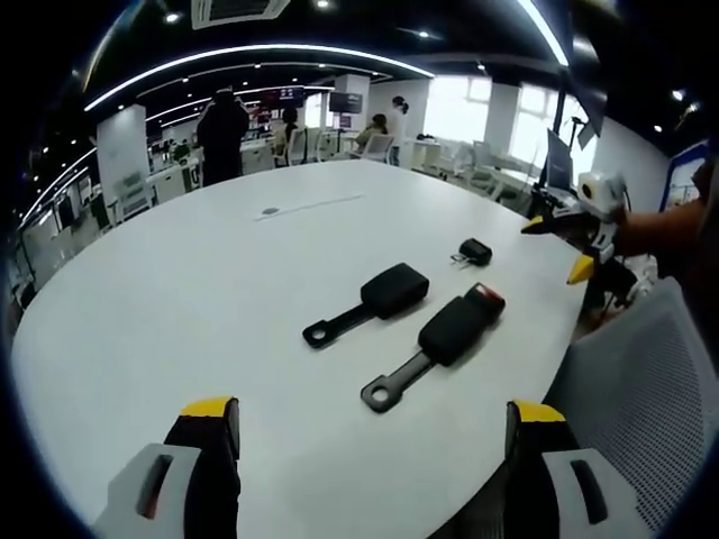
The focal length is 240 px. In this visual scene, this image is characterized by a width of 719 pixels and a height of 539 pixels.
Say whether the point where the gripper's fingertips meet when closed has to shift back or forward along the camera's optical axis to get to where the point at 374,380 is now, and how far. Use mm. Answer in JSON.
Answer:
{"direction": "forward", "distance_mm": 93}

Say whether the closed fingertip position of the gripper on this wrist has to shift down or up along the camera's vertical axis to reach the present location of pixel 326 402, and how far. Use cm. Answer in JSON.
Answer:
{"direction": "down", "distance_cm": 4.2}

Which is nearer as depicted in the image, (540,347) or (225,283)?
(540,347)

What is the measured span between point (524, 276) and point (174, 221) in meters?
0.849

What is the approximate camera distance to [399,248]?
39.7 centimetres

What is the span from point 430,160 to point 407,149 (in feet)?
1.855

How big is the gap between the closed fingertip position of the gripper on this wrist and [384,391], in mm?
94

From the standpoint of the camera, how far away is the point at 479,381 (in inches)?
8.33

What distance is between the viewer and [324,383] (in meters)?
0.204

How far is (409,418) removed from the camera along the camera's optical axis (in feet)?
0.599

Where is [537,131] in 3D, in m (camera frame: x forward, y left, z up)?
(2.655, -2.859, 2.675)

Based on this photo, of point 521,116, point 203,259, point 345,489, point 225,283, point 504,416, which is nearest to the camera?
point 345,489

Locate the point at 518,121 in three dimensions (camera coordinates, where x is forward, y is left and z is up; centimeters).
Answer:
(282.8, -261.5, 294.1)

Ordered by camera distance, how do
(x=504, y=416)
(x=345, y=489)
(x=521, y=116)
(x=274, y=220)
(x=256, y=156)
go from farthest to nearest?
(x=521, y=116) → (x=256, y=156) → (x=274, y=220) → (x=504, y=416) → (x=345, y=489)

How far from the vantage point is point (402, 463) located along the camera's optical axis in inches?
5.95

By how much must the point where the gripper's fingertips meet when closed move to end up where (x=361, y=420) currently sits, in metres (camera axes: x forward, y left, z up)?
(0.064, 0.011, -0.054)

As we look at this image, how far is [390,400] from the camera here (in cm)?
19.1

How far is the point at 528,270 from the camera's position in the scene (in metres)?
0.385

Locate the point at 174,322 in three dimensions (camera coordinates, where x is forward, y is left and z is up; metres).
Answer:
(0.234, 0.258, -0.046)

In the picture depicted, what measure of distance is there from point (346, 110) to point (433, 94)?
2.390 metres

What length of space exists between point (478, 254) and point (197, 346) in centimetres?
43.0

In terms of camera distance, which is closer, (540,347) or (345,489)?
(345,489)

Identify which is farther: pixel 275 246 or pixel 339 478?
pixel 275 246

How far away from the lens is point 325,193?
0.607 m

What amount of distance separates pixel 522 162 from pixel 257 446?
15.240 ft

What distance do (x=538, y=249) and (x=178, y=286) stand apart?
0.732m

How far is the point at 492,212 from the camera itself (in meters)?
0.616
